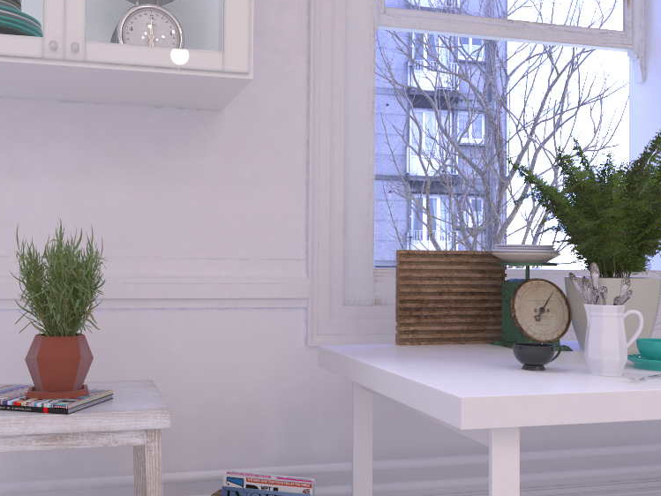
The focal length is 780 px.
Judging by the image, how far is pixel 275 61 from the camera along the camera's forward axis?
217 centimetres

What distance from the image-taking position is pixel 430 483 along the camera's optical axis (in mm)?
2233

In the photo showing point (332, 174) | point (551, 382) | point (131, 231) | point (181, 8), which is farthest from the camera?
point (332, 174)

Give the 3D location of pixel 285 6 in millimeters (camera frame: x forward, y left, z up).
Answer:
(2186, 127, 679)

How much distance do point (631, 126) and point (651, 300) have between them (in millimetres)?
1135

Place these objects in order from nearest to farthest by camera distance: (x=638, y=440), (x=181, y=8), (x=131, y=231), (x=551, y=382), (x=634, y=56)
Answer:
(x=551, y=382) < (x=181, y=8) < (x=131, y=231) < (x=638, y=440) < (x=634, y=56)

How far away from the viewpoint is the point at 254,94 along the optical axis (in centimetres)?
216

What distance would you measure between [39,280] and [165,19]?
62 cm

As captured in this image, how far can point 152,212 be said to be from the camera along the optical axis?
206 cm

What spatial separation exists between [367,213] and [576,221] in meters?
0.67

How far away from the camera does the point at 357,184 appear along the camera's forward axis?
2286mm

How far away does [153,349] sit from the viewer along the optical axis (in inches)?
81.1

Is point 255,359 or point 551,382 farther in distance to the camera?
point 255,359

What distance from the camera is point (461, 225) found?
435cm

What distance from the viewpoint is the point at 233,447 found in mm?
2125

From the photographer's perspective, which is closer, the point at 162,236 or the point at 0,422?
the point at 0,422

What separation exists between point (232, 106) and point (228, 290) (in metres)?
0.51

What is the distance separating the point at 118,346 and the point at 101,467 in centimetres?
31

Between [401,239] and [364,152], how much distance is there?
3.66 meters

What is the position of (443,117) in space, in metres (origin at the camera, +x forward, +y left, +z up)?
(6.04, -0.86, 1.00)

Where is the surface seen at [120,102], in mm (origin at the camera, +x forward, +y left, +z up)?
(2025, 552, 382)

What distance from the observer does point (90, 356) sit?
1579 mm
